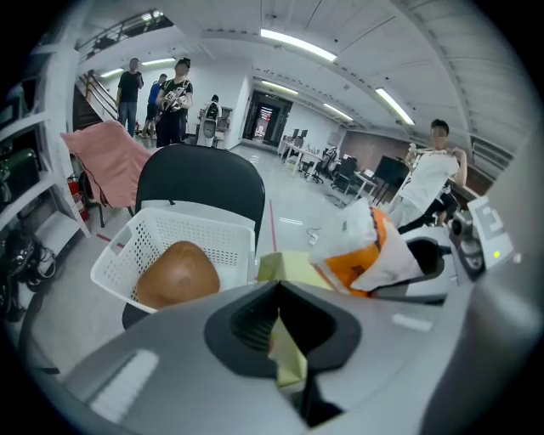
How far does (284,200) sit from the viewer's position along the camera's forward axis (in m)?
2.030

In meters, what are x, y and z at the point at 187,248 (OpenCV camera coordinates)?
(-0.294, 0.103, 0.369)

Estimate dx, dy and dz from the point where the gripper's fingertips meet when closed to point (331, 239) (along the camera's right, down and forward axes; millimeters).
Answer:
(48, -32, 12)

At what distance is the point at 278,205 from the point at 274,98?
17.589ft

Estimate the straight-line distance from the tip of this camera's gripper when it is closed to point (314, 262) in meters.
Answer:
0.033

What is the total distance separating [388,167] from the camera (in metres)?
2.885

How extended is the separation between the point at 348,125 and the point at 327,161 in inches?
128.42

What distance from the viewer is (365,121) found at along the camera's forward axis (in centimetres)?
370.1

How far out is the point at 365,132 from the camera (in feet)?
13.224

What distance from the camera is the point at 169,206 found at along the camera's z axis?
113.2 centimetres

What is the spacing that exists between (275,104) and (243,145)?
2.293m

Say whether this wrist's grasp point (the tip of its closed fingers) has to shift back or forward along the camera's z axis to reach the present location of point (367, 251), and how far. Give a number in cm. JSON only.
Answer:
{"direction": "back", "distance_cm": 2.5}

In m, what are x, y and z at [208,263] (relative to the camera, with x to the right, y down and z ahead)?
(-0.216, 0.148, 0.369)

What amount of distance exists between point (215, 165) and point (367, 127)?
246.13 inches

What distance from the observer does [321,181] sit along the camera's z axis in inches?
159.09

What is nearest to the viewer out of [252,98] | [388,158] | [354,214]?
[354,214]

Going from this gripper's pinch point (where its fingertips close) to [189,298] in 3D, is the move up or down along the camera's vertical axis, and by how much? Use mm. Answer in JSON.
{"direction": "down", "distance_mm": 192}

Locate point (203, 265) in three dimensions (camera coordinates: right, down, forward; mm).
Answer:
(-230, 152, 361)

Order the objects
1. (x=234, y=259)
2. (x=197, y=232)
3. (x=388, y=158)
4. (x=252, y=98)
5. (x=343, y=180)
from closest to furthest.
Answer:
1. (x=197, y=232)
2. (x=234, y=259)
3. (x=343, y=180)
4. (x=388, y=158)
5. (x=252, y=98)

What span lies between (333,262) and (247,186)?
34.4cm

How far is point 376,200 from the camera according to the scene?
133.06 inches

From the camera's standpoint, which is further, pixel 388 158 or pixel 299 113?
pixel 299 113

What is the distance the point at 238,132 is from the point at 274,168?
7.751ft

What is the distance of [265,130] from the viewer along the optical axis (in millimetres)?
4954

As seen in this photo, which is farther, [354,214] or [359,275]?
[354,214]

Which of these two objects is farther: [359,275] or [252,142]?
[252,142]

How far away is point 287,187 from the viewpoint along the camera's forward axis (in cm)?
254.7
